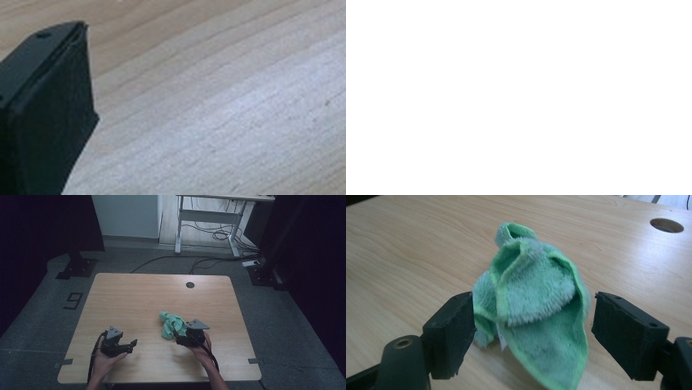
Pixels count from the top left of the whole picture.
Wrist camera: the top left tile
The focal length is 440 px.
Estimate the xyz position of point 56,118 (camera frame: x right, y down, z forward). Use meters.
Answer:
(-0.022, 0.004, 0.089)

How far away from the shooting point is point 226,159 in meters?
0.152

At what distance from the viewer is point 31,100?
78 mm

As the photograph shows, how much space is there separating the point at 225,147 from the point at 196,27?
5.1 cm

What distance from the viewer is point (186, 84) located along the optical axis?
0.163 metres

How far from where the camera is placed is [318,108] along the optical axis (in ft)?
0.530

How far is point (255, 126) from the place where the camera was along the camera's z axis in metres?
0.157

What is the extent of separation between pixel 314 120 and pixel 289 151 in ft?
0.053

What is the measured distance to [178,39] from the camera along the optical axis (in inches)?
6.77

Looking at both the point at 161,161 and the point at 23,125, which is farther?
the point at 161,161

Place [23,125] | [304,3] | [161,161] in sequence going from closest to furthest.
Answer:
1. [23,125]
2. [161,161]
3. [304,3]

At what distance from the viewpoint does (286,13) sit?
0.593ft

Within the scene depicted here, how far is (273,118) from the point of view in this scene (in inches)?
6.26

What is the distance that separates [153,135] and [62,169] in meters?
0.063

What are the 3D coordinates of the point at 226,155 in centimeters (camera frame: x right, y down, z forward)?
(1.9, 2.0, 15.2)

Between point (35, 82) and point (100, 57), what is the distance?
0.086m

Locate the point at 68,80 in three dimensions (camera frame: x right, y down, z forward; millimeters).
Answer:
(-21, -4, 94)

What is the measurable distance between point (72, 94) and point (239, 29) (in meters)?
0.097

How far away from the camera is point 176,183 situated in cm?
14.7

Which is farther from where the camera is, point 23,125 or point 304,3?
point 304,3

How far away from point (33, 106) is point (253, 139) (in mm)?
93

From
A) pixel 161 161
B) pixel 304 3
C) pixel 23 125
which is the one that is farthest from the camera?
pixel 304 3

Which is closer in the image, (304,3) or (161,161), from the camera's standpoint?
(161,161)
